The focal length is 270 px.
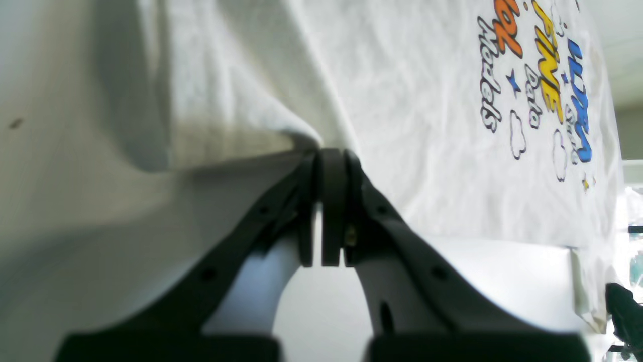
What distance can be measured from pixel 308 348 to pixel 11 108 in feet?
0.396

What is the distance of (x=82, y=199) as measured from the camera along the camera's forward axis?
75mm

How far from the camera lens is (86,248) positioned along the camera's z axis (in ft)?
0.246

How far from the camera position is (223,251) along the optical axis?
0.068 m

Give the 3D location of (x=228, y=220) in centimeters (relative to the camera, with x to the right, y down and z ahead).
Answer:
(-3.5, 1.3, 9.8)

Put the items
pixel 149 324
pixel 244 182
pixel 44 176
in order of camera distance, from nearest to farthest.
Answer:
pixel 149 324, pixel 44 176, pixel 244 182

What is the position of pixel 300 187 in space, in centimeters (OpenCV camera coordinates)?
(-0.9, 0.1, 9.3)

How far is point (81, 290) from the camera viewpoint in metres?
0.074

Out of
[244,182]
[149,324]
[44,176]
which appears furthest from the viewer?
[244,182]

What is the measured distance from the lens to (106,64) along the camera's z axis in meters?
0.080

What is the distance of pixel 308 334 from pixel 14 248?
0.312 feet

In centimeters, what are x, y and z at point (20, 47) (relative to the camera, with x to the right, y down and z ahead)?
(-8.0, -3.6, 6.9)

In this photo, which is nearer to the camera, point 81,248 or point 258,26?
point 81,248

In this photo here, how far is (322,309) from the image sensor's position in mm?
115

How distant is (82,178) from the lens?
7.5cm

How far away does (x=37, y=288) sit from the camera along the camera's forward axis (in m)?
0.069

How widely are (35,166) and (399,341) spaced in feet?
0.314

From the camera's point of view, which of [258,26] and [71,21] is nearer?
[71,21]

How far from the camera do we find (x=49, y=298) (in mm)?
70

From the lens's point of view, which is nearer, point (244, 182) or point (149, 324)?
point (149, 324)
